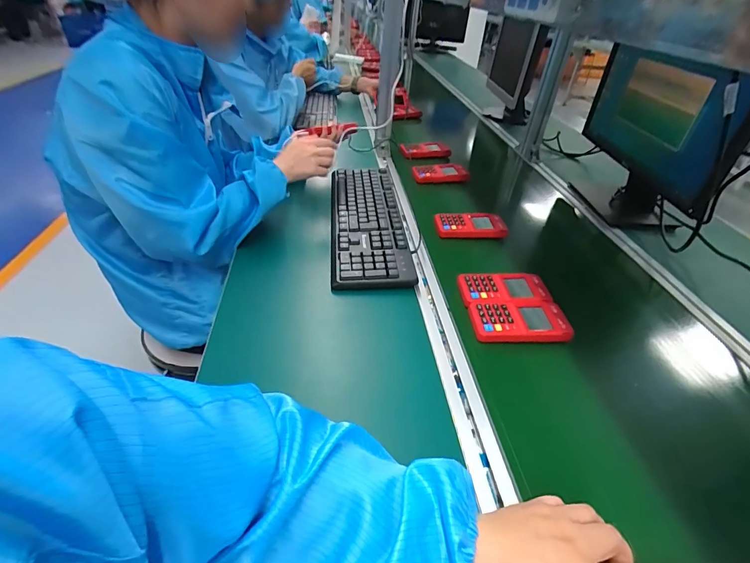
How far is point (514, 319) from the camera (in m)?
0.54
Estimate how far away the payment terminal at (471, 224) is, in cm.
76.3
